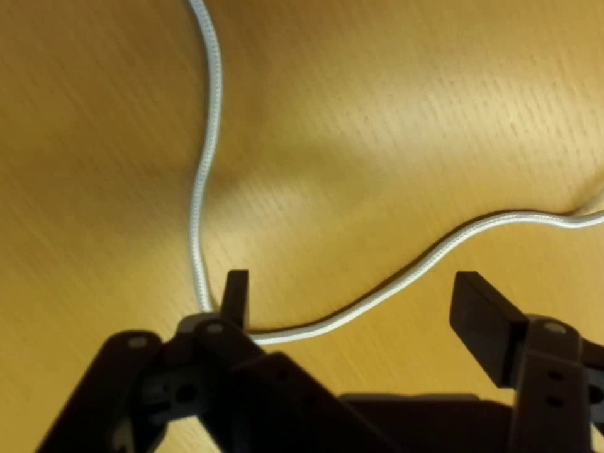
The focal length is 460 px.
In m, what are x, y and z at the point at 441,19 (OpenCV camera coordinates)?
(0.064, -0.096, 0.220)

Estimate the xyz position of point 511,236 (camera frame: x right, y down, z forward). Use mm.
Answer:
(114, 5, 263)

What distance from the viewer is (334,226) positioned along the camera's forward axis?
24.6 centimetres

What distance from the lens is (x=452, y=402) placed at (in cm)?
9.7

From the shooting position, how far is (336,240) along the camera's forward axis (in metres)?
0.249

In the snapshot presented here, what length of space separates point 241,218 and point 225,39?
0.085 metres

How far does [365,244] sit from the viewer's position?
0.825 feet

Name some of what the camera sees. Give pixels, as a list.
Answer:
- rope (403, 280)

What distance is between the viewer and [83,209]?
223 millimetres

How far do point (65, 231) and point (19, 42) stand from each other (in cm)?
8.9

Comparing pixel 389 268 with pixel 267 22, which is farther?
pixel 389 268

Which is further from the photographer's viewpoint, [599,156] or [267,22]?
[599,156]

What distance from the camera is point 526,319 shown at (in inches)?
5.16

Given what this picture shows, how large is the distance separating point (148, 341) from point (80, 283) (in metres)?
0.151

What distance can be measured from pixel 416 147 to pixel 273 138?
72 mm

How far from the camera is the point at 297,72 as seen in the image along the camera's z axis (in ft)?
0.712

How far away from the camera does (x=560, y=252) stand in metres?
0.271

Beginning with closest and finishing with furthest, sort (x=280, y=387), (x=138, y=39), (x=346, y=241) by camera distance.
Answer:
1. (x=280, y=387)
2. (x=138, y=39)
3. (x=346, y=241)
